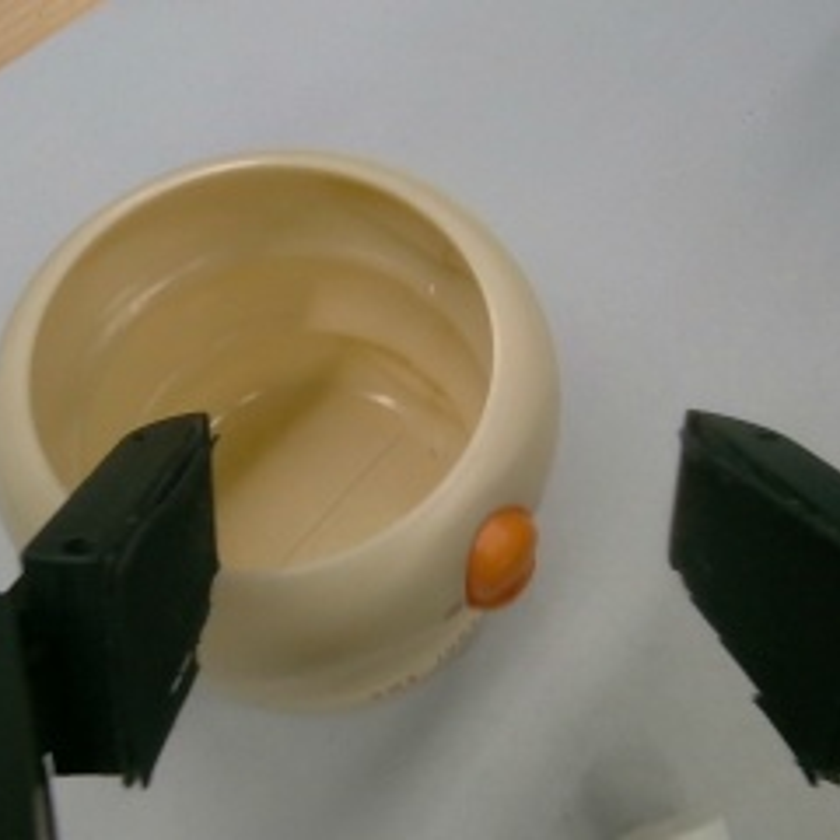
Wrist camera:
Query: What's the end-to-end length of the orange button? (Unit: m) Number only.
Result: 0.016
